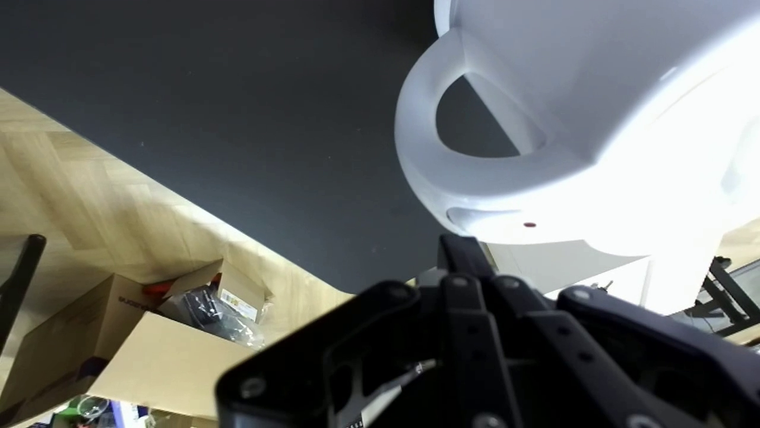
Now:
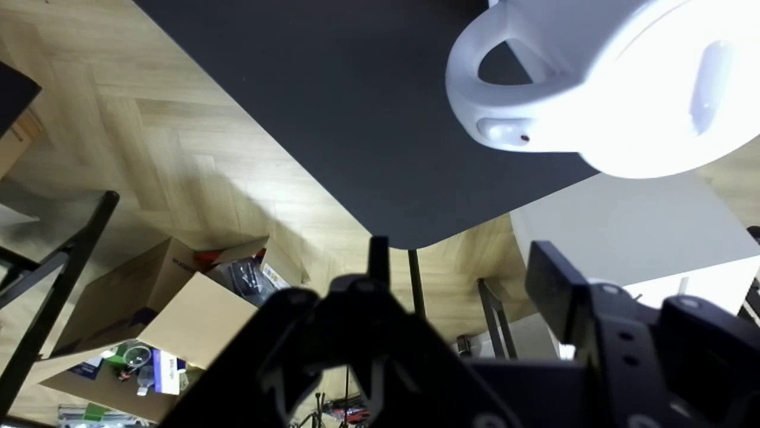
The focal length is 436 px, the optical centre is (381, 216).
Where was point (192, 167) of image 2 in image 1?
[125, 198]
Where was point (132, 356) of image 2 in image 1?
[87, 406]
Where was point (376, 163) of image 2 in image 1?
[325, 213]
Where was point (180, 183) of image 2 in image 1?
[114, 216]
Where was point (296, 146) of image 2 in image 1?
[224, 207]
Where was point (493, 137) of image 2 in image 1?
[471, 229]
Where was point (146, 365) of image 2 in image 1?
[105, 412]
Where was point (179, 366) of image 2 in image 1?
[141, 413]
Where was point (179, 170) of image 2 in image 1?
[111, 203]
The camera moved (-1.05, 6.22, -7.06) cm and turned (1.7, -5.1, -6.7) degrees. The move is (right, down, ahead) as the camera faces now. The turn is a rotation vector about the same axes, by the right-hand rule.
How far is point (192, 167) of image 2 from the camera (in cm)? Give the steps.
Same point in image 1: (125, 198)
Lens distortion: small
With the camera's turn undone = (125, 198) rotated by (-1.7, 5.1, 6.7) degrees = (178, 185)
Disparity in y = 185 - 167 = 18 px
Pixels from centre = 185 - 216 = -31 px
Depth = (focal length × move down - pixels from centre × move ahead) / disparity = (436 × 6.22 - (-31) × (-7.06)) / 18 = (2711.92 - 218.86) / 18 = 2493.06 / 18 = 138.5 cm
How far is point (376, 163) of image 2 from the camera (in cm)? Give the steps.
Same point in image 1: (325, 213)
Lens distortion: small
With the camera's turn undone = (325, 213) rotated by (-1.7, 5.1, 6.7) degrees = (364, 222)
Disparity in y = 222 - 163 = 59 px
Pixels from centre = 222 - 216 = 6 px
Depth = (focal length × move down - pixels from centre × move ahead) / disparity = (436 × 6.22 - 6 × (-7.06)) / 59 = (2711.92 - (-42.36)) / 59 = 2754.28 / 59 = 46.7 cm
